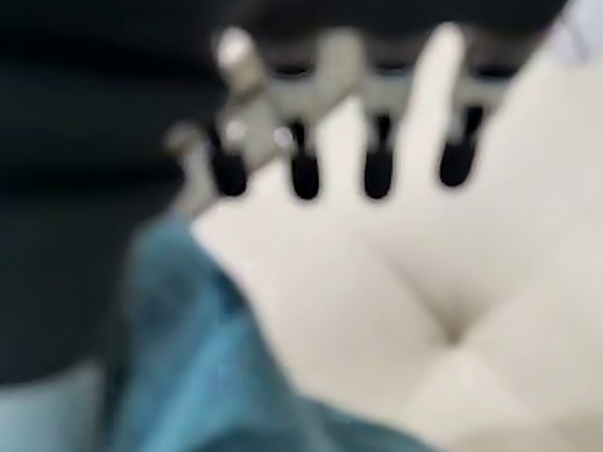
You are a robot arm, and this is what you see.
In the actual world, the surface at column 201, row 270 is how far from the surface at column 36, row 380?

41 millimetres

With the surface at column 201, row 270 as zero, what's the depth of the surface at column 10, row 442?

-36 millimetres

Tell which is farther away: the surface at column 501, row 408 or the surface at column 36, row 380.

the surface at column 501, row 408

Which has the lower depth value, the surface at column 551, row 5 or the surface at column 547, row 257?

the surface at column 551, row 5

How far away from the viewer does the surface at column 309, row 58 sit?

115 millimetres

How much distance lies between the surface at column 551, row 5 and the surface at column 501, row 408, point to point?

418 millimetres

